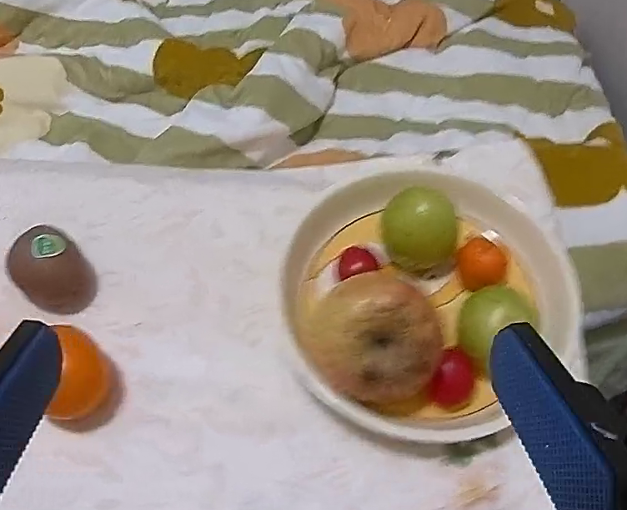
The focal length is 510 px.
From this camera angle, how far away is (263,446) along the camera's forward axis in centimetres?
28.5

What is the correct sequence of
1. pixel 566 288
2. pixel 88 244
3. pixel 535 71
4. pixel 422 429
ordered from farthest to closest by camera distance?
pixel 535 71 > pixel 88 244 > pixel 566 288 > pixel 422 429

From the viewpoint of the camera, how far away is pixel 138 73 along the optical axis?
2.396 feet

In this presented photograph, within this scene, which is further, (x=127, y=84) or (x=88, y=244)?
(x=127, y=84)

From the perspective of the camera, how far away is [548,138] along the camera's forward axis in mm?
696

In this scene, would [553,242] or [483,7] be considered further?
[483,7]

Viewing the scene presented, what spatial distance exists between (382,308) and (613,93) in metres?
1.023

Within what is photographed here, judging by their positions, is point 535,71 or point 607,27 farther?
point 607,27

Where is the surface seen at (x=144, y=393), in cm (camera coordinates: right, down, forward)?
(-10.3, 8.8, 29.9)

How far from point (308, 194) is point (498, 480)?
0.250 metres

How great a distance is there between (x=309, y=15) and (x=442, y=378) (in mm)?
697

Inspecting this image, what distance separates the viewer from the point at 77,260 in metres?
0.320

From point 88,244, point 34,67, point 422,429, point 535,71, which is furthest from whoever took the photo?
point 535,71

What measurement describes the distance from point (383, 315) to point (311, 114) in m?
0.505

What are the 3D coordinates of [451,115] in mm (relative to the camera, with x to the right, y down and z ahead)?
(209, -203, 728)

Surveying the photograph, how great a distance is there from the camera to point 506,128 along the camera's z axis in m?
0.681

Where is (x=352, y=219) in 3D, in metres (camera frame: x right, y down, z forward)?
(0.028, -0.025, 0.368)

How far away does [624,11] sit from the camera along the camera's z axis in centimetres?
86.4

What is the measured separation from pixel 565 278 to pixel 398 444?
152 millimetres

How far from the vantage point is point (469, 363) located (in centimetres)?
28.5

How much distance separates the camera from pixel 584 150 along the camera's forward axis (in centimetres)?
56.7

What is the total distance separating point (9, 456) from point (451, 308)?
0.295 m

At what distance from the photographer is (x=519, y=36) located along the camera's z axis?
848mm
